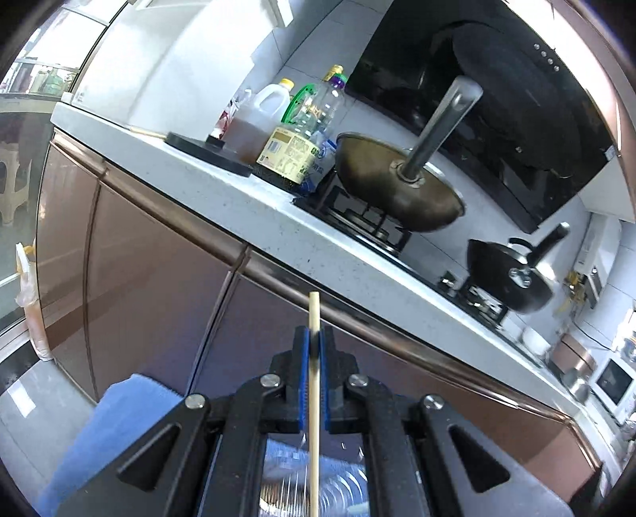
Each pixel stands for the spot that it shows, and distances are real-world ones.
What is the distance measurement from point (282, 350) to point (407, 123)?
74.9 centimetres

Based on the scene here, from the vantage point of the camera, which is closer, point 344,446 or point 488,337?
point 488,337

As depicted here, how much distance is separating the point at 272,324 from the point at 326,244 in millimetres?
111

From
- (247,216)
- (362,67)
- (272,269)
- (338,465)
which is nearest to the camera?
(247,216)

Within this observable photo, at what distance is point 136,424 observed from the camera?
0.23m

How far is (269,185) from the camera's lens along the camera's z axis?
375 mm

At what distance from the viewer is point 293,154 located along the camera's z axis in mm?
422

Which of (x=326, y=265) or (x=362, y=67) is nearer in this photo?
(x=326, y=265)

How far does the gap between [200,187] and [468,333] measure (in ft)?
1.14

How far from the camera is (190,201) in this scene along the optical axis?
0.23 m

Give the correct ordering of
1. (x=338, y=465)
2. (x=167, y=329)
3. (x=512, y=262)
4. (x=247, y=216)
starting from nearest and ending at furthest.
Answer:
(x=247, y=216), (x=167, y=329), (x=338, y=465), (x=512, y=262)

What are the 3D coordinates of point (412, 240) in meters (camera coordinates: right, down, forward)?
(0.339, -0.095, 0.798)

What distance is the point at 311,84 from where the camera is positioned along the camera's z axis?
1.280ft

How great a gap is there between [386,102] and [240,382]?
0.81 meters

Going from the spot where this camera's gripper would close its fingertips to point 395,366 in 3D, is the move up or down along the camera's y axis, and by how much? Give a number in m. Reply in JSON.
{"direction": "down", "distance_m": 0.090}

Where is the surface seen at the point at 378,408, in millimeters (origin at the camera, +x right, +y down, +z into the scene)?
(20, 43, 64)

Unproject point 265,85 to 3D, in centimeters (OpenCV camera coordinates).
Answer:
(-16.4, -60.4, 63.2)

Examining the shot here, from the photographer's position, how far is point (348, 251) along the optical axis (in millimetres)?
233

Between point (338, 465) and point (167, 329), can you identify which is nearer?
point (167, 329)

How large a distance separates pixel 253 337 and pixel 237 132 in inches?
17.50

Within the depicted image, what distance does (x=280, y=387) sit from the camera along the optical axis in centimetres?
7.6

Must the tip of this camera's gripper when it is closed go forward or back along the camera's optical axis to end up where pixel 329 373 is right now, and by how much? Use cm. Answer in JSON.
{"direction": "back", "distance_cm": 4.7}

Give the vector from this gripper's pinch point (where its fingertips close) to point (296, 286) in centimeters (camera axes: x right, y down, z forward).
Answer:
(-1.9, -1.5, 12.2)

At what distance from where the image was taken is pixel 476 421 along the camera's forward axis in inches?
12.42

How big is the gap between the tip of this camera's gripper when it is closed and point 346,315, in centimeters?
13.4

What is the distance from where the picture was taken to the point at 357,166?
430mm

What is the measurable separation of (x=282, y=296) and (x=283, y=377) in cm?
17.7
